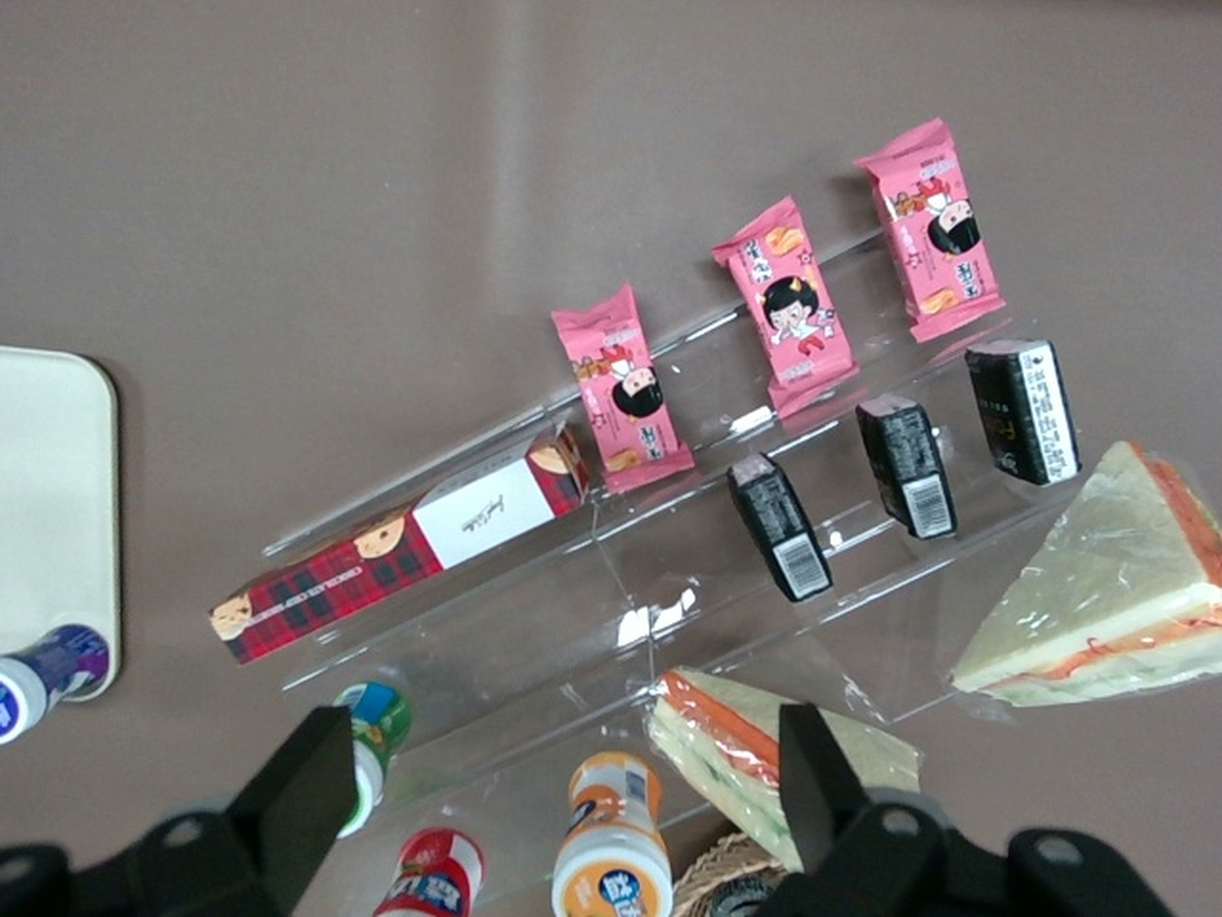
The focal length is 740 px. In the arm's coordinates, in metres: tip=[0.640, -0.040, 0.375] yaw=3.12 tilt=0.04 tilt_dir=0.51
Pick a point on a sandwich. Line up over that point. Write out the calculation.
Sandwich: pixel (1108, 585)
Where the gripper would land: (625, 468)
Gap right in the image: about 0.217 m
Gap up in the image: about -0.030 m
Image right, in the arm's axes = (cos(yaw), sin(yaw)) = (cos(3.12), sin(3.12)) = (-1.000, 0.022)
Image up, in the arm's axes = (-sin(yaw), cos(yaw)) = (-0.022, -1.000)
Move = gap right * image right + gap up * image up = 0.217 * (-1.000, 0.022) + (-0.030) * (-0.022, -1.000) = (-0.216, 0.035) m
Goal = tip + move = (0.640, -0.040) + (-0.216, 0.035) = (0.424, -0.005) m
Distance to move = sqrt((-0.216)^2 + 0.035^2) = 0.219 m
Lined up before moving (within 0.02 m)? 0.219 >= 0.02, so no
